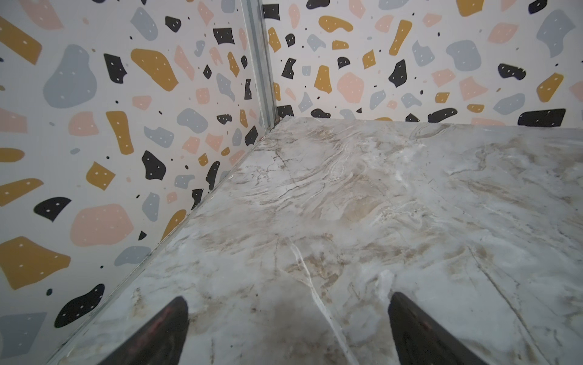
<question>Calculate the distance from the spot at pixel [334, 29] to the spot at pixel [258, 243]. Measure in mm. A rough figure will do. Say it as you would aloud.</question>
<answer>Four hundred six millimetres.</answer>
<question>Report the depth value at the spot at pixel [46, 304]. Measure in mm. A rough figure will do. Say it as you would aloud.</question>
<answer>Two hundred seventeen millimetres.</answer>
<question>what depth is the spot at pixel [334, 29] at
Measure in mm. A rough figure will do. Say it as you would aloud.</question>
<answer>Four hundred millimetres.</answer>
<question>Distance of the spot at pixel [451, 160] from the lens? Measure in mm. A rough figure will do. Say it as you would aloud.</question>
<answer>Three hundred one millimetres.</answer>
